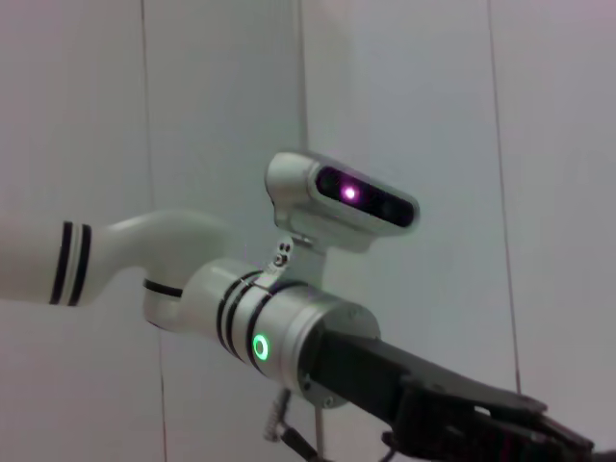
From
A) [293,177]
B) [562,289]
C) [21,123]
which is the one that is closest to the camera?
[293,177]

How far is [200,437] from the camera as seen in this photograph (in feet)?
4.583

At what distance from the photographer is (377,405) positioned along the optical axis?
0.281 m

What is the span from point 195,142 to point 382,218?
98.0 centimetres

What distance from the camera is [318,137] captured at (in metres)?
1.201

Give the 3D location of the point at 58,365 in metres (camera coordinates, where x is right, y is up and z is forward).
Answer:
(-0.563, -0.291, 1.292)

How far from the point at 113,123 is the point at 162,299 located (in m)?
0.904

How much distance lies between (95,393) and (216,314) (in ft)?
3.545

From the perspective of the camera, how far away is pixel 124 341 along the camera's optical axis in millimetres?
1316

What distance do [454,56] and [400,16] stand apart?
155 mm

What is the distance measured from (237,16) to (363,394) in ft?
3.744

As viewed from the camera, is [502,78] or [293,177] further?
[502,78]

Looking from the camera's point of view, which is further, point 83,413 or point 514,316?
point 83,413

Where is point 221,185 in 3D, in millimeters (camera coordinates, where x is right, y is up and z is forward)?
(-206, 106, 1294)

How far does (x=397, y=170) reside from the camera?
0.863m

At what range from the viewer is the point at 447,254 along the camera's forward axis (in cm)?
75.3

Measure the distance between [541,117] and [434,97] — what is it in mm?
202

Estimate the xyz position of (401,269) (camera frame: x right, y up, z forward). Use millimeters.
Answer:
(132, -56, 882)

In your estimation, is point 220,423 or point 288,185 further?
point 220,423

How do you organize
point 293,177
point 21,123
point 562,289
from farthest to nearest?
point 21,123, point 562,289, point 293,177

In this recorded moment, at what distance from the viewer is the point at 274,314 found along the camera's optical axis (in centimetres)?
33.7

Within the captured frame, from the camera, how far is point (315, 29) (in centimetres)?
116.8

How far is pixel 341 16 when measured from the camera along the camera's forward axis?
40.48 inches
